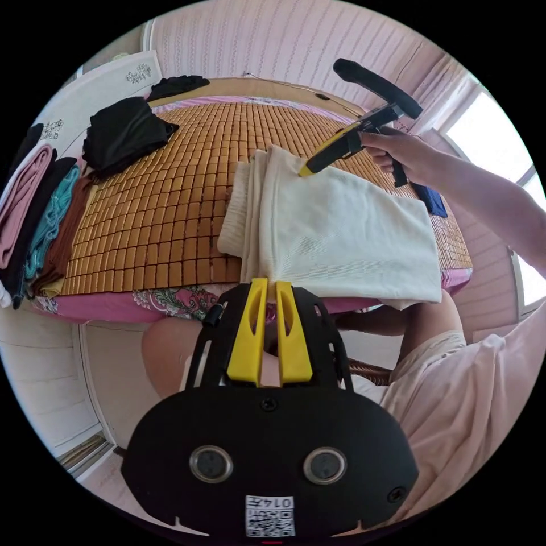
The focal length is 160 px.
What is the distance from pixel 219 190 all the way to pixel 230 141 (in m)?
0.245

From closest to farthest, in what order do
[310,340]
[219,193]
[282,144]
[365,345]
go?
[310,340], [219,193], [282,144], [365,345]

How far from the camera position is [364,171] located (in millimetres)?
484

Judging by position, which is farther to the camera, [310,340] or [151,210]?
[151,210]

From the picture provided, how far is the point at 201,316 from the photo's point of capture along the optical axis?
26.9cm

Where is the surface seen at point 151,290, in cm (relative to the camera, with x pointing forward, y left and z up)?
(24.2, 22.9, -2.3)

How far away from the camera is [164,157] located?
0.323m

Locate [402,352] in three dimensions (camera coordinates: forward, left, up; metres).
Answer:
(0.367, -0.393, -0.229)

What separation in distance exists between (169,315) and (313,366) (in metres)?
0.296

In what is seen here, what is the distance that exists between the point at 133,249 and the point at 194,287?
0.165 meters

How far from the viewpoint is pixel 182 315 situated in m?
0.267

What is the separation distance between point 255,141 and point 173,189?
0.308m

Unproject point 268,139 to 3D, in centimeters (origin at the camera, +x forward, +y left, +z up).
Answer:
(41.8, 2.3, 46.6)

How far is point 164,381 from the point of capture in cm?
19.4

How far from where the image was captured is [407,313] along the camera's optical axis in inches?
19.07

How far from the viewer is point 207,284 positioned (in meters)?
0.263

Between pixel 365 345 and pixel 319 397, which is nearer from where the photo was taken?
pixel 319 397

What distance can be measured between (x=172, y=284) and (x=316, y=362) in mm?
272

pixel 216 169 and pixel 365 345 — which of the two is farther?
pixel 365 345

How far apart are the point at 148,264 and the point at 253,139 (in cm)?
48.8

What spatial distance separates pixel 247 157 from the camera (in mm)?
367

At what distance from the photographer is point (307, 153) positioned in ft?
1.426

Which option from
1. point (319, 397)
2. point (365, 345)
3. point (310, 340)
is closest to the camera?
point (319, 397)
